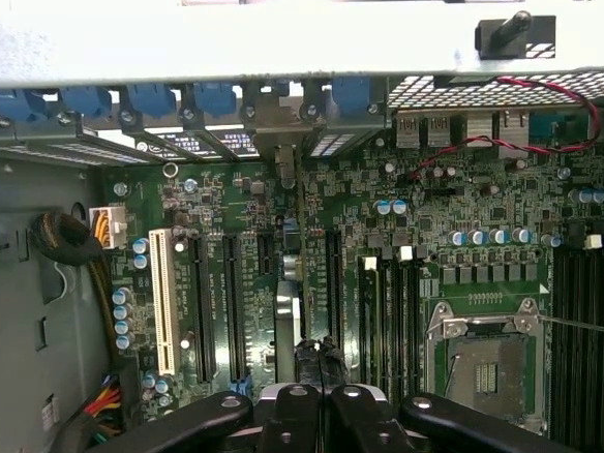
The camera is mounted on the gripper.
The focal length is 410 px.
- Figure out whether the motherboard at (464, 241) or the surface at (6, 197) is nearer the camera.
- the surface at (6, 197)
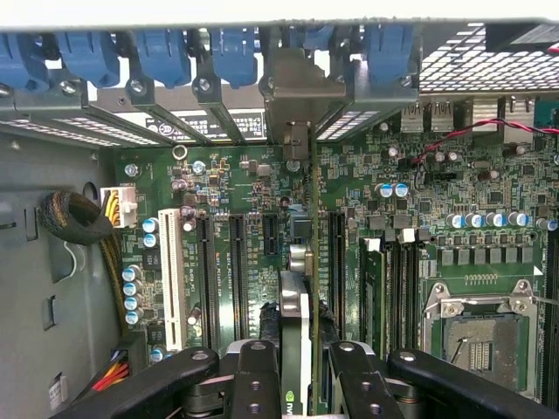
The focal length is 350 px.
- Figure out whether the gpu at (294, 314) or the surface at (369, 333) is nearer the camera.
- the gpu at (294, 314)
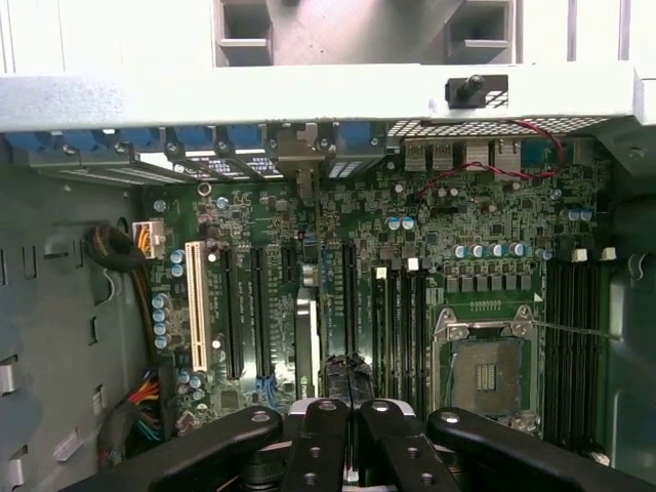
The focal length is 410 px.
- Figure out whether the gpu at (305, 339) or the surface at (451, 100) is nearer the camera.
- the surface at (451, 100)
